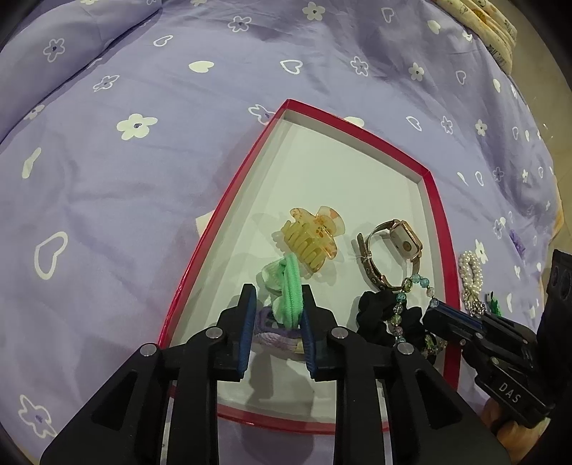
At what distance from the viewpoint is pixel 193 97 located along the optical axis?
8.09 inches

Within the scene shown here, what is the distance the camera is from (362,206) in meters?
0.200

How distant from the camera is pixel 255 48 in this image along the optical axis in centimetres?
27.1

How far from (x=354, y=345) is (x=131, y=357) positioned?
81 millimetres

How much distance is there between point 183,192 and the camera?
0.506ft

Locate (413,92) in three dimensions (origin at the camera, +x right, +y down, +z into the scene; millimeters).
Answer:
(285, -296, 320)

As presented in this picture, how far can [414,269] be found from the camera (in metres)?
0.171

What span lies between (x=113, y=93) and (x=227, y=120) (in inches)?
6.67

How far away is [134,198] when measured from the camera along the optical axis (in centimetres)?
14.0

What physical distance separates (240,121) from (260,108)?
38 millimetres

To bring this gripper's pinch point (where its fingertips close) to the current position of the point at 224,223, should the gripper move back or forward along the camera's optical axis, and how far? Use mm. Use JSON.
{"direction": "forward", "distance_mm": 20}

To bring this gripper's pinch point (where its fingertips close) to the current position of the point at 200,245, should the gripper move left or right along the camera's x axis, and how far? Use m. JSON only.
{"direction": "left", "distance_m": 0.041}

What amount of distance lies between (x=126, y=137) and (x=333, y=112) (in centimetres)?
26.6

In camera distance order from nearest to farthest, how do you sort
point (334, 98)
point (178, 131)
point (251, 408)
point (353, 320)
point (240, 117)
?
point (251, 408), point (353, 320), point (178, 131), point (240, 117), point (334, 98)

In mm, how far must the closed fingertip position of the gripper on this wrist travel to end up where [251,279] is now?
19

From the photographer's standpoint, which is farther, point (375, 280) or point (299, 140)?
point (299, 140)

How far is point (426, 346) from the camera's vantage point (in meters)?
0.120

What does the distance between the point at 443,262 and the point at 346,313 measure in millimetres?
128

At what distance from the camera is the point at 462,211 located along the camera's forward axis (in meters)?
0.258

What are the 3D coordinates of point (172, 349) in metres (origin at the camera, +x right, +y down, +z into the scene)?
(-0.040, 0.044, 0.071)

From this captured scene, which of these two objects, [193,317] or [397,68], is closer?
[193,317]

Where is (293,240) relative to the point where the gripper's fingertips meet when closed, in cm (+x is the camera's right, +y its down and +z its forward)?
(1.2, -3.2, 1.6)

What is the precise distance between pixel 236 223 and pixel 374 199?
145mm

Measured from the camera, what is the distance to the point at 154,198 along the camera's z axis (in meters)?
0.145

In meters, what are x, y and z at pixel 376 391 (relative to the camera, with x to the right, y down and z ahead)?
(0.029, 0.045, 0.047)

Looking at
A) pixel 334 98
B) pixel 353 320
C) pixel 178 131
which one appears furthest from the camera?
pixel 334 98

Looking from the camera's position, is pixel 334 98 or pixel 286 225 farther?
pixel 334 98
